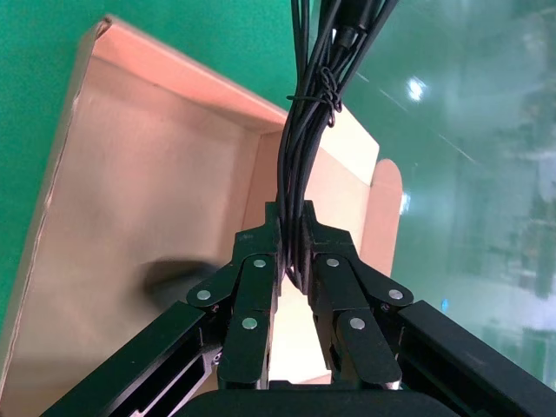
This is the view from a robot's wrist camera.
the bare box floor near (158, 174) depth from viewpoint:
0.30 meters
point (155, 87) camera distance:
0.30 meters
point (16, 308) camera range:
0.22 meters
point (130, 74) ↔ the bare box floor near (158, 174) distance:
0.08 meters
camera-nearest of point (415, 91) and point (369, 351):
point (369, 351)
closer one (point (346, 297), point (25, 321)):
point (346, 297)
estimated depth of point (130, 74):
0.28 meters
